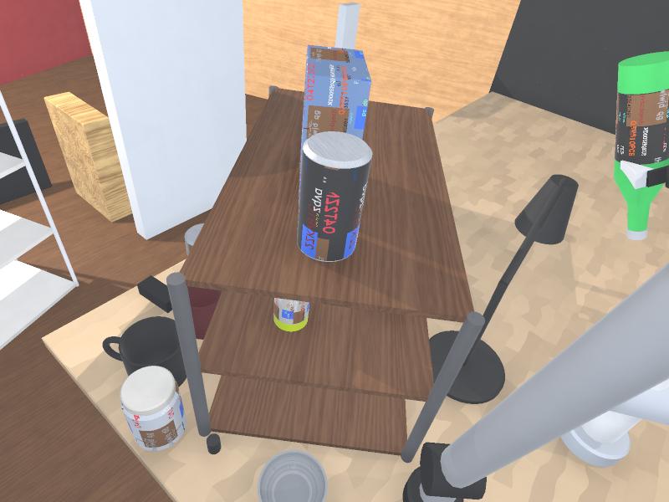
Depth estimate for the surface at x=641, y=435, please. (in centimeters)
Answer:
69.3 centimeters
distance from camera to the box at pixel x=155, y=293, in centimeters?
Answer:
77.2 centimeters
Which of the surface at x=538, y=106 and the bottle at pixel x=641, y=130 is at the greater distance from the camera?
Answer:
The surface at x=538, y=106
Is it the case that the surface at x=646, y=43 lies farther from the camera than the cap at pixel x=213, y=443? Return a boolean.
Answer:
True
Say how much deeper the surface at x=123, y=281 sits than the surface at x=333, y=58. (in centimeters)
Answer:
125.3 centimeters
